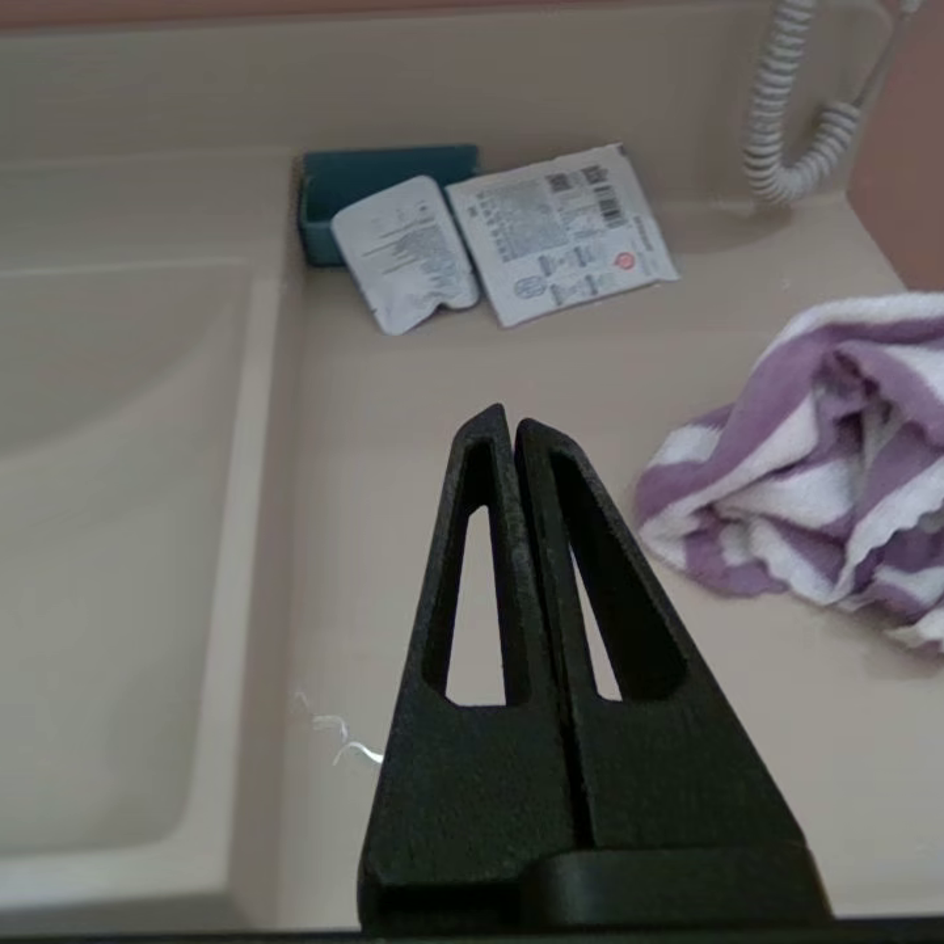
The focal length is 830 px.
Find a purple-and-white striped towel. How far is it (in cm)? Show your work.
Position in the image: (923, 437)
Edge pixels: (849, 609), (938, 293)
Apparent size = √((938 - 849)² + (609 - 293)²) = 328 px
Real size ≈ 13.7 cm
Depth = focal length × real size / apparent size = 830 × 13.7 / 328 = 34.7 cm
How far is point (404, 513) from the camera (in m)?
0.392
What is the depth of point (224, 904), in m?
0.249
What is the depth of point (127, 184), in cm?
48.5
